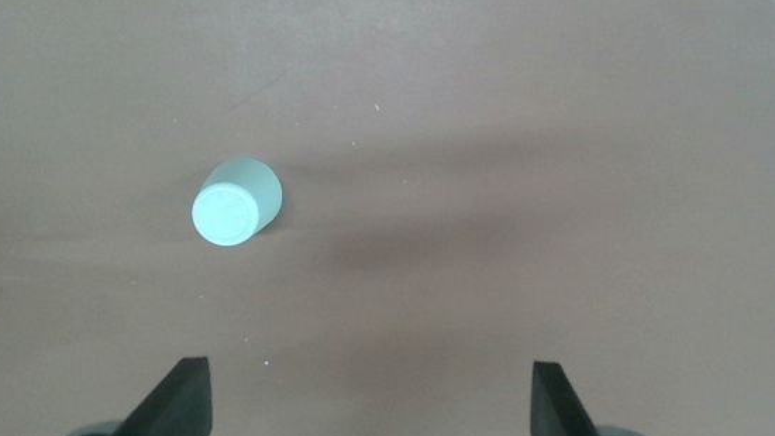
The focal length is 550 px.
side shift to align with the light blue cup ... 132 mm left
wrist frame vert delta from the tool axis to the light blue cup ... 5 mm up
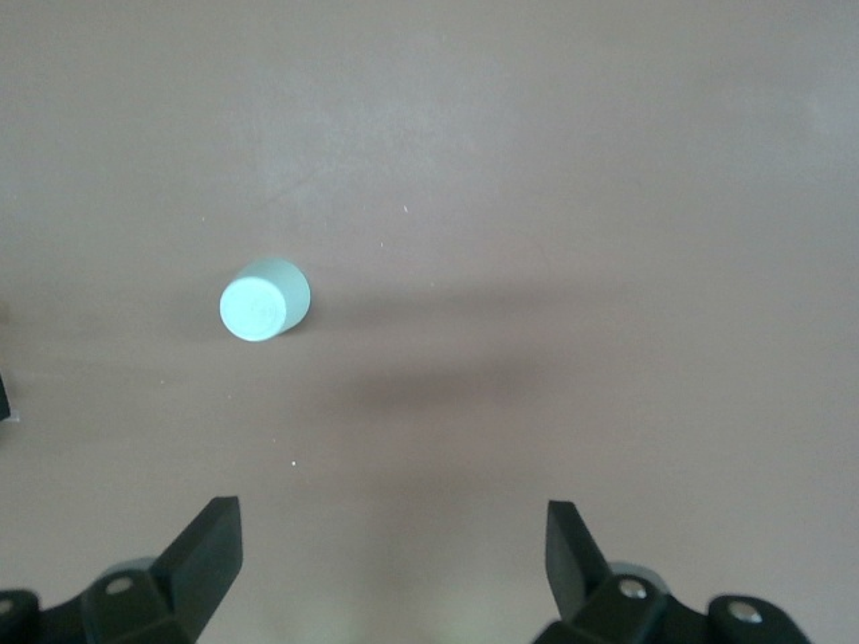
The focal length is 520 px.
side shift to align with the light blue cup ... 129 mm left
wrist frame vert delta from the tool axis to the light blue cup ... 46 mm up
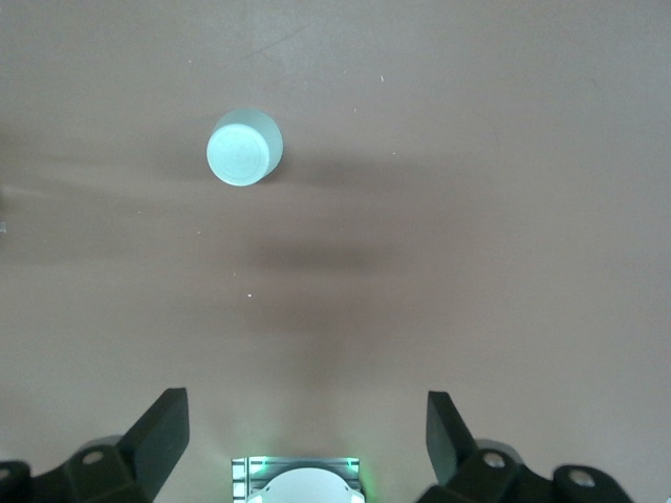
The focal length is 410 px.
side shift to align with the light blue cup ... 70 mm left
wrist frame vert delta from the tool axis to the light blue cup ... 131 mm up
